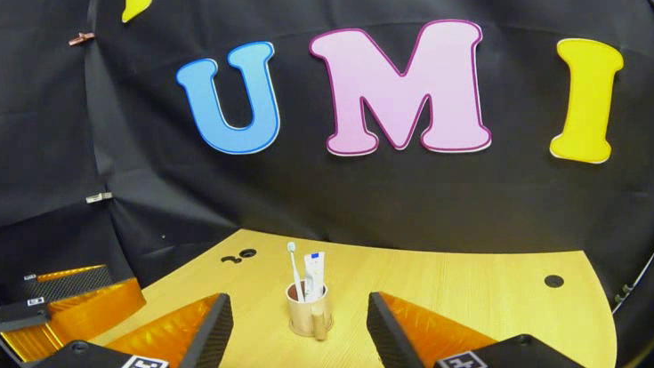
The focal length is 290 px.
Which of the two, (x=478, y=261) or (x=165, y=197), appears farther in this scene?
(x=165, y=197)

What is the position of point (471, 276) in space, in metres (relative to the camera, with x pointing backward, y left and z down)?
(-0.590, -0.349, 0.253)

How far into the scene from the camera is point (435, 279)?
0.613 meters

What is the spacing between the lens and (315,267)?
1.567 feet

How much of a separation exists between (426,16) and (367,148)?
1.142 ft

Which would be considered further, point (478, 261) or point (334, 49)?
point (478, 261)

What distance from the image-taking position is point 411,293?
577mm

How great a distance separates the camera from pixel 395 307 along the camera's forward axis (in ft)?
0.427

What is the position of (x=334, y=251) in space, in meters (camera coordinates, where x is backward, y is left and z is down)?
(-0.814, -0.024, 0.223)

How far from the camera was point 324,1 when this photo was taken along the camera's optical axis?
0.486 meters

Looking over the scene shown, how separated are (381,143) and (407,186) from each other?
0.424 ft

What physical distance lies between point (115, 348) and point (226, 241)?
915mm

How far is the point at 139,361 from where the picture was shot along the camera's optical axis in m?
0.063

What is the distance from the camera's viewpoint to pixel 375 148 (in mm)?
618

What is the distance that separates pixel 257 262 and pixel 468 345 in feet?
2.502

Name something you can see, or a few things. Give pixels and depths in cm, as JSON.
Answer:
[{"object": "cup", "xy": [307, 318], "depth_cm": 46.1}]

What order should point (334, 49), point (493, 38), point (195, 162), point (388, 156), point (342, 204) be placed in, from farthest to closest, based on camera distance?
point (195, 162) > point (342, 204) > point (388, 156) > point (334, 49) > point (493, 38)

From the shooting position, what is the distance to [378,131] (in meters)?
0.595
